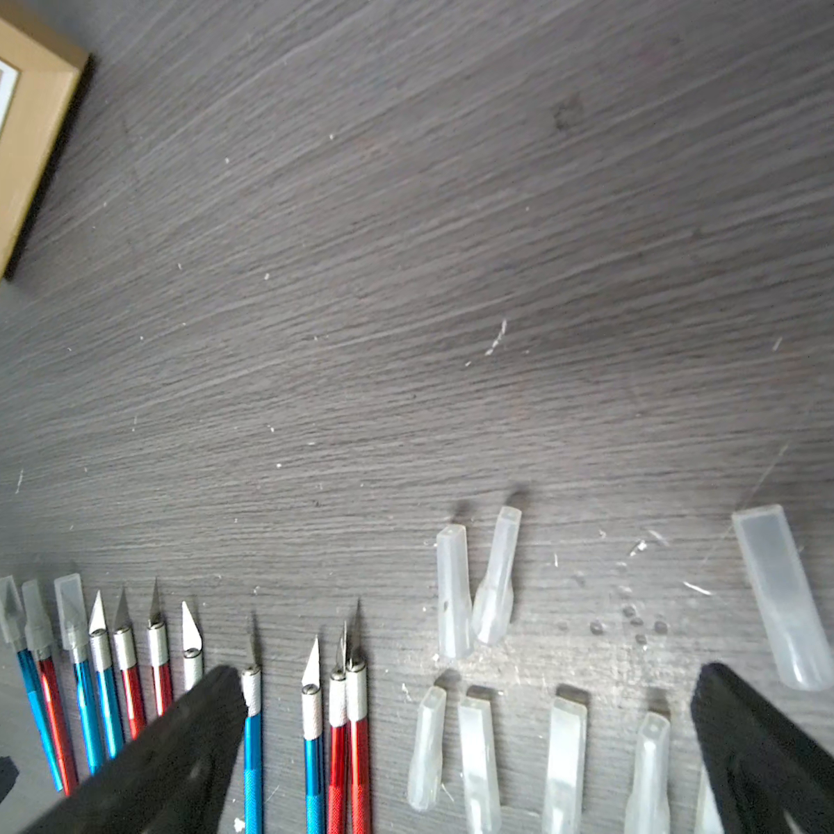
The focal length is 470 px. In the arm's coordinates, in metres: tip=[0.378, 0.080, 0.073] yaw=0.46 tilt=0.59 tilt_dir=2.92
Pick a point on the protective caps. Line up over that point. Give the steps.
Protective caps: pixel (562, 751)
Where the gripper would land: (568, 571)
Gap right in the picture ≈ 0.000 m
Gap up in the picture ≈ -0.057 m
Picture right, in the arm's axes = (cos(yaw), sin(yaw)) = (cos(0.46), sin(0.46)) = (0.896, 0.444)
Picture up, in the arm's axes = (-sin(yaw), cos(yaw)) = (-0.444, 0.896)
Move = gap right × picture right + gap up × picture up = 0.000 × (0.896, 0.444) + (-0.057) × (-0.444, 0.896) = (0.025, -0.051) m
New position = tip + move = (0.378, 0.080) + (0.025, -0.051) = (0.403, 0.029) m
Distance to move = √(0.025² + (-0.051)²) = 0.057 m
Lined up before moving (within 0.02 m)? 0.057 ≥ 0.02, so no
